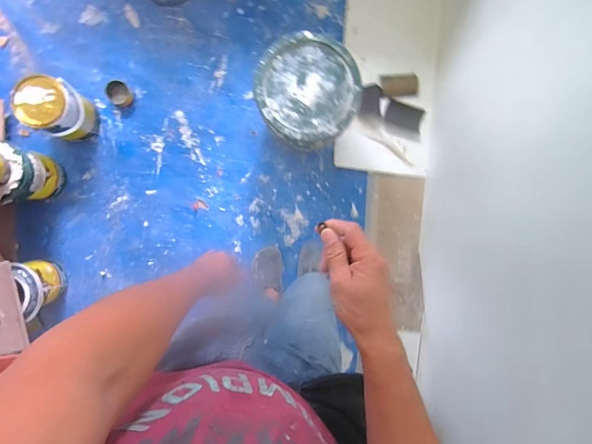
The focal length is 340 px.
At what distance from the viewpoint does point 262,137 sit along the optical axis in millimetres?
1245

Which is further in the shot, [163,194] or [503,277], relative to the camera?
[163,194]

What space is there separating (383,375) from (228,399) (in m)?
0.162

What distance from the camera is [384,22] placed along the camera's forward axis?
1227 millimetres

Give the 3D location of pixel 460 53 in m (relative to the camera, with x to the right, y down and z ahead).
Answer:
(0.533, -0.548, 1.096)

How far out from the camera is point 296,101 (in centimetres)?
97.4

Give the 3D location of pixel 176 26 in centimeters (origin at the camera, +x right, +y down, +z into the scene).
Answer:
(-42.9, -70.1, 122.4)

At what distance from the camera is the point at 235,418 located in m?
0.310

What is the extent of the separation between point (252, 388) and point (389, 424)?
0.493ft

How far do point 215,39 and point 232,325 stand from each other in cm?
106.1

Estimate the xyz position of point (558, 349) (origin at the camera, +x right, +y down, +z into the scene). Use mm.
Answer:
(485, 236, 620)

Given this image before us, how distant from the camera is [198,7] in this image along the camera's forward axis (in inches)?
48.13

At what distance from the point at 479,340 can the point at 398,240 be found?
0.505 metres

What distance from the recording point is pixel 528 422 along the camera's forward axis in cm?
68.3

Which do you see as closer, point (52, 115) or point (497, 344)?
point (497, 344)

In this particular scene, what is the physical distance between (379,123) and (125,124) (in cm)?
92.3

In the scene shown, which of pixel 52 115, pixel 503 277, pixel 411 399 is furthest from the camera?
pixel 52 115

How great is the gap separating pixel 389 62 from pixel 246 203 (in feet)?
2.439

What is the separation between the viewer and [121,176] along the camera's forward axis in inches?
48.38

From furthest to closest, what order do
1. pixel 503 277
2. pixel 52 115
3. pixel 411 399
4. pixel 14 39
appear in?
pixel 14 39 → pixel 52 115 → pixel 503 277 → pixel 411 399

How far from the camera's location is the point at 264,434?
0.955 ft

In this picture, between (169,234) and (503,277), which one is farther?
(169,234)

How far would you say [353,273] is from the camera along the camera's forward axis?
38.8 centimetres
